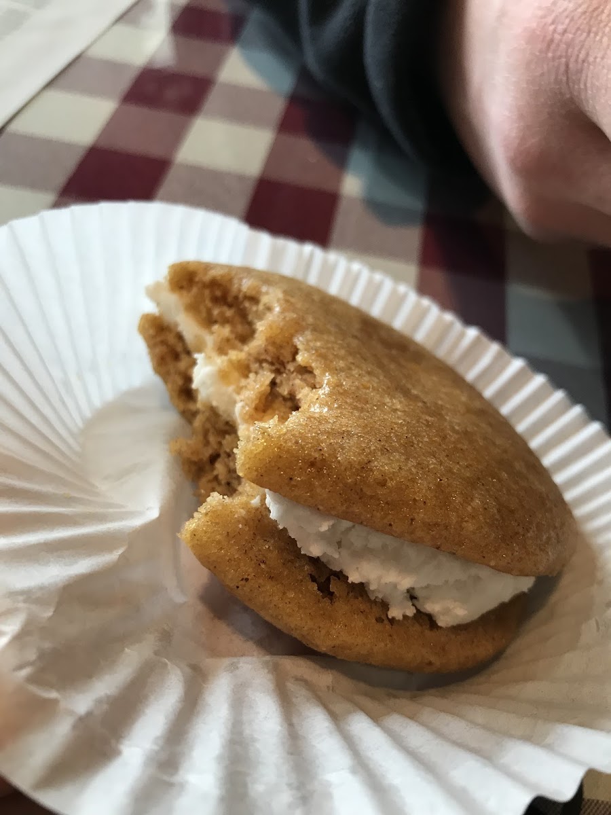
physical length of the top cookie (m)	0.067
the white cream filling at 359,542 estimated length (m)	0.063
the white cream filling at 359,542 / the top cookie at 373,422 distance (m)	0.016
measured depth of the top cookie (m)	0.123
